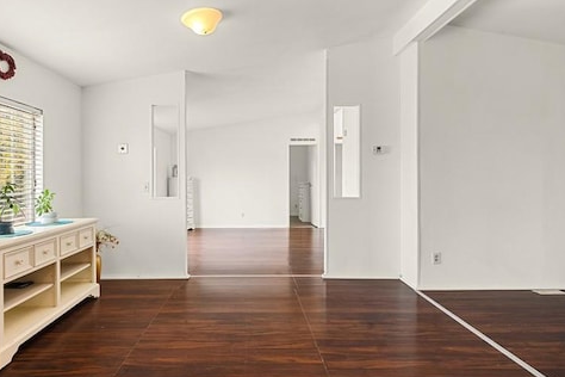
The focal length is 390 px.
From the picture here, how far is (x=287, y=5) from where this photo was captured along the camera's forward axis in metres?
3.18

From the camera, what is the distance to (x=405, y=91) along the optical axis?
443 centimetres

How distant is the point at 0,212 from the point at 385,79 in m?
4.00

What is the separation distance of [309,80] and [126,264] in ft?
11.7

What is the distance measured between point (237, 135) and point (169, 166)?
1882 mm

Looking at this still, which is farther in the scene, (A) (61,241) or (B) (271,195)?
(B) (271,195)

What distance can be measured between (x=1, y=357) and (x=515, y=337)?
347 centimetres

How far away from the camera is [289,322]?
10.4 ft

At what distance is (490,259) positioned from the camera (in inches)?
165

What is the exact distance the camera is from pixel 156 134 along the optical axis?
332 inches

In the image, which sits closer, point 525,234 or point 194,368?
point 194,368

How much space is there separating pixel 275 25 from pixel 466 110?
2.17 m

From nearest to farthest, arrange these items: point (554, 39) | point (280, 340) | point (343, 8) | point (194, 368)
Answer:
1. point (194, 368)
2. point (280, 340)
3. point (343, 8)
4. point (554, 39)

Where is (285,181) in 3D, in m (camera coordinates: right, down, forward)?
(0.05, -0.16, 9.22)

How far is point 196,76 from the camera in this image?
4.86m

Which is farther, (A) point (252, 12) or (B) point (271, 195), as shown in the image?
(B) point (271, 195)

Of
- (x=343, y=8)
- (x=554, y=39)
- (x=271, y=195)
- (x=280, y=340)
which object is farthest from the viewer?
(x=271, y=195)

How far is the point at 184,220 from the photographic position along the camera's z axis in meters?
4.56

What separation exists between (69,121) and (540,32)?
4973mm

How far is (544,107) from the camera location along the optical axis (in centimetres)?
421

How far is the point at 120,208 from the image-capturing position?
14.7 feet

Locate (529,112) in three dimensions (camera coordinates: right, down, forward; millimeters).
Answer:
(2535, -785, 4198)

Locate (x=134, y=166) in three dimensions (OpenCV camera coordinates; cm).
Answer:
(-177, -26, 450)
